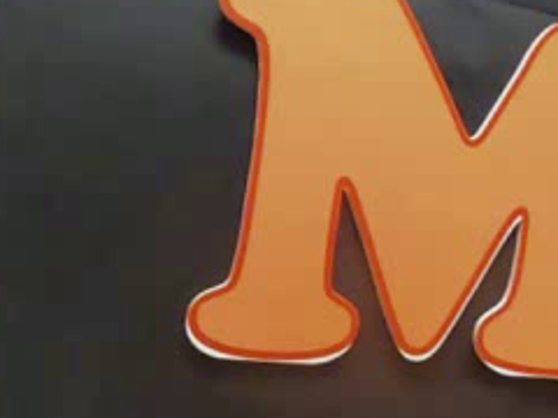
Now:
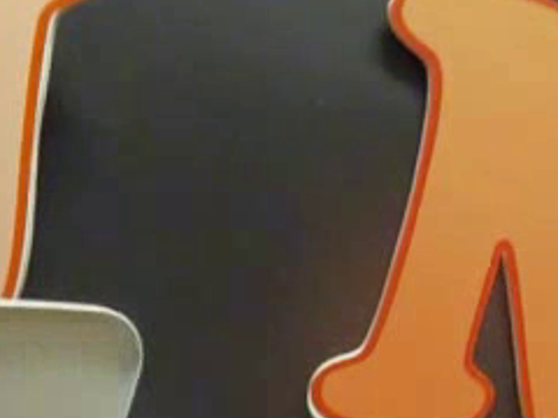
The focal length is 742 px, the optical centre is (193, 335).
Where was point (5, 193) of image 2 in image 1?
out of view
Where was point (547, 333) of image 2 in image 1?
[401, 258]
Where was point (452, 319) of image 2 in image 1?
[305, 249]
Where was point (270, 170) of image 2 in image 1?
[137, 139]
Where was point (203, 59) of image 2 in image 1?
[76, 56]
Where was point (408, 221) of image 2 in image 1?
[257, 170]
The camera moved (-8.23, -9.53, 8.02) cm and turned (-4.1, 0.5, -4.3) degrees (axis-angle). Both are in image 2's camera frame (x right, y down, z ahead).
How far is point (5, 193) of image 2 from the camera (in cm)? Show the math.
Same point in image 1: out of view, so can't triangulate
Depth by eye: about 44.4 cm
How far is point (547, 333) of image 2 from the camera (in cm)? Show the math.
Same point in image 1: (401, 258)
Lens distortion: too large to triangulate
Depth by eye: about 48.5 cm
